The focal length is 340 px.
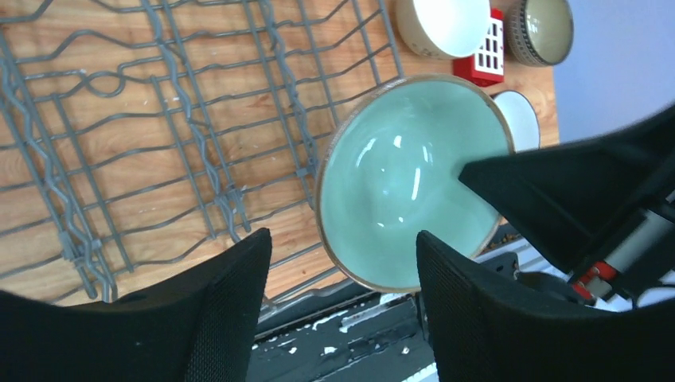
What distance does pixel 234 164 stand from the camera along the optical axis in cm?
32.3

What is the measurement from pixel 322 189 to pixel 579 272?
0.125 metres

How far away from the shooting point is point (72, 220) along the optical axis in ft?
0.881

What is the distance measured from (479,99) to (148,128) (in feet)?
0.869

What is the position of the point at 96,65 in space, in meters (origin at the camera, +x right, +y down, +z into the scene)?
(-0.200, -0.104, 0.275)

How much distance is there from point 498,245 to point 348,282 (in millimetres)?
259

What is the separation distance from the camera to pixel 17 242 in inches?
9.99

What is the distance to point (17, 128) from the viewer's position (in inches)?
9.93

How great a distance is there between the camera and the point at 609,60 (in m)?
0.543

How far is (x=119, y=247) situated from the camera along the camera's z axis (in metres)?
0.283

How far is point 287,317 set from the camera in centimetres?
36.1

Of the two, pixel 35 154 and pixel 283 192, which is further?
pixel 283 192

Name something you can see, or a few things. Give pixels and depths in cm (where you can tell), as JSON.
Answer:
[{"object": "red block", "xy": [485, 52]}, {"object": "cream bowl", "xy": [444, 24], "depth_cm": 42.3}]

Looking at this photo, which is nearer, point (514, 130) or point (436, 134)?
point (436, 134)

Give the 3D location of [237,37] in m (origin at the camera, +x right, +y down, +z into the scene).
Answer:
(-0.101, -0.150, 0.327)

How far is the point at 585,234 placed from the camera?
165mm

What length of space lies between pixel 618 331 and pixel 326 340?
1.215 ft

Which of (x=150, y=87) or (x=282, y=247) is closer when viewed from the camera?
(x=150, y=87)
